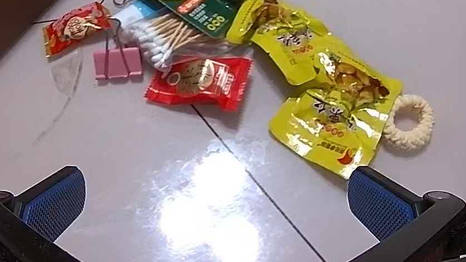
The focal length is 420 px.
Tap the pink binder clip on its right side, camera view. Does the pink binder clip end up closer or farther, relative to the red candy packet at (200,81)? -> Farther.
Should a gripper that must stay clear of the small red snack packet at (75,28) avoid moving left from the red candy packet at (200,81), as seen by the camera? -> Yes.
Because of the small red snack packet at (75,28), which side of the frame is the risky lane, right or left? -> Left.
